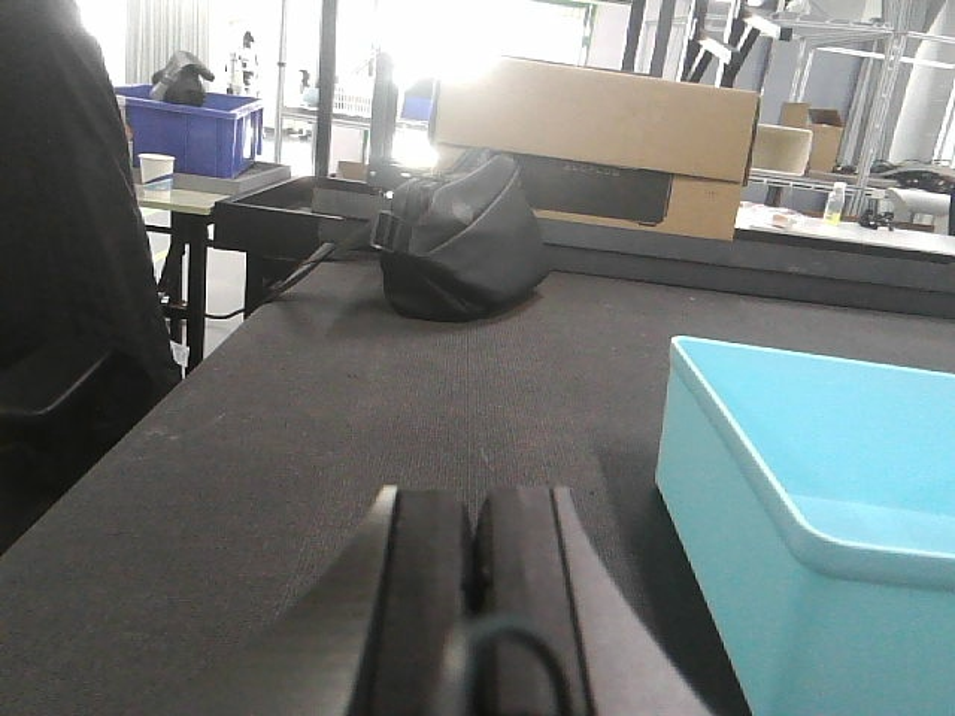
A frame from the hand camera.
If x were measured rightward from the left edge, which of the crate at [194, 127] and the image centre would have the higher x, the object or the centre? the centre
Relative to the blue bin at [808, 466], is steering to the left a move away from or toward it? away from
